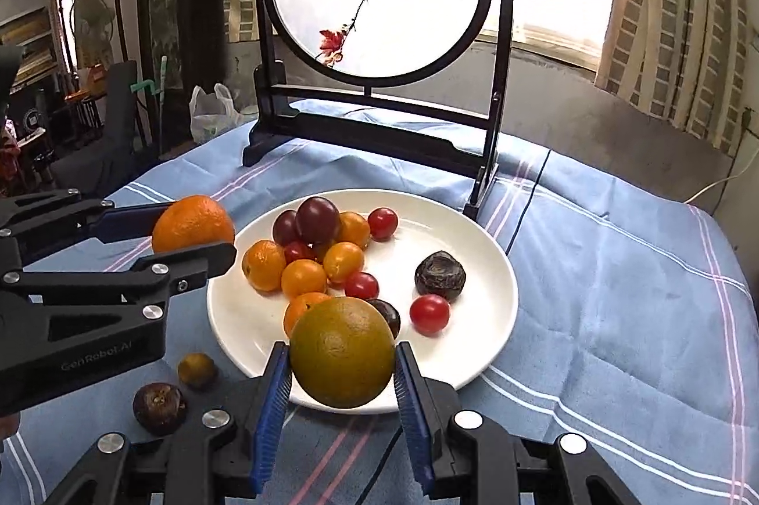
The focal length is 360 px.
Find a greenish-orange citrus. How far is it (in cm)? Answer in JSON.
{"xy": [343, 353], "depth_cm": 10.8}
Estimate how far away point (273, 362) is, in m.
0.106
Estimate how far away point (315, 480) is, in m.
0.195
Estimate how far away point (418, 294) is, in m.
0.304
